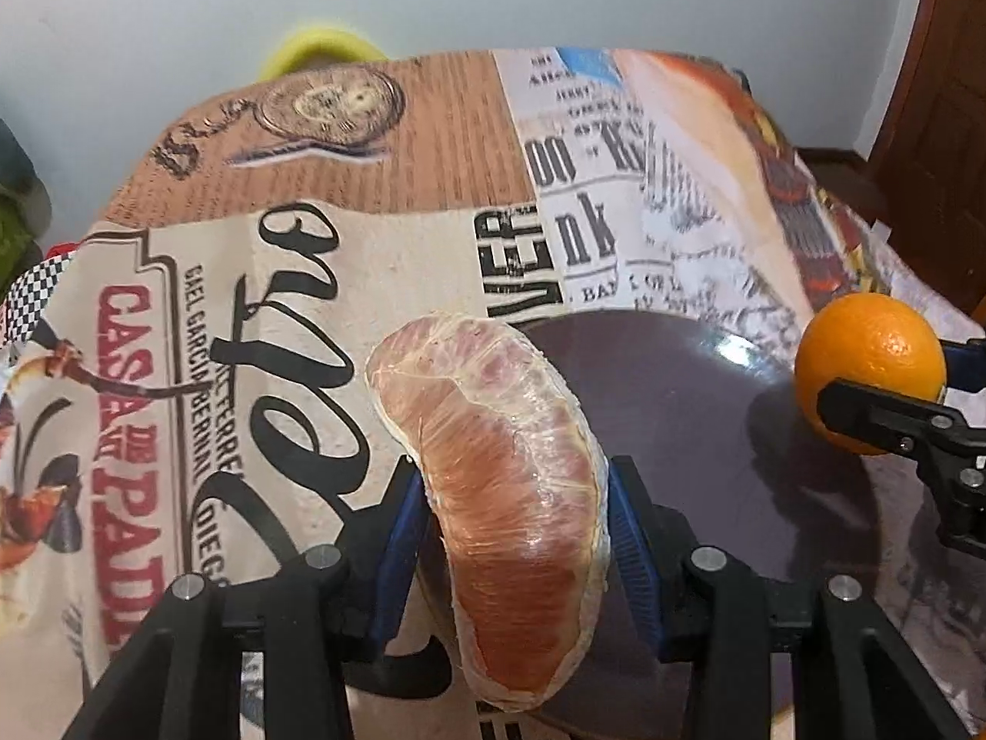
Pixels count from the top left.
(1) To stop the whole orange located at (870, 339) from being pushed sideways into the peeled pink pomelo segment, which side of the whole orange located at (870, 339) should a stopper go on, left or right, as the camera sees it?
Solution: left
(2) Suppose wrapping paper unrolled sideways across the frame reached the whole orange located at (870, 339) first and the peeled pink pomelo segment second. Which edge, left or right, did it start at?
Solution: right
